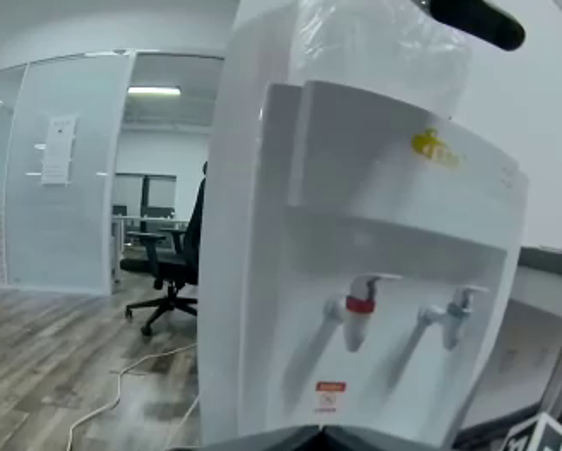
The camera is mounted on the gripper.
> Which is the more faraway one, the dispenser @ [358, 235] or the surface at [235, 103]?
The surface at [235, 103].
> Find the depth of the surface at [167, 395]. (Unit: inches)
~35.3 inches.
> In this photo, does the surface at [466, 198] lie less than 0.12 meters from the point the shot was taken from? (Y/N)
N.
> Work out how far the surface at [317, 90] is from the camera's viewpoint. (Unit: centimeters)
~19.4 centimeters.
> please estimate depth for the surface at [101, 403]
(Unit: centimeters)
~77.9 centimeters.
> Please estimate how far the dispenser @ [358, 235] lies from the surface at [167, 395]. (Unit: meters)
~1.103 meters.
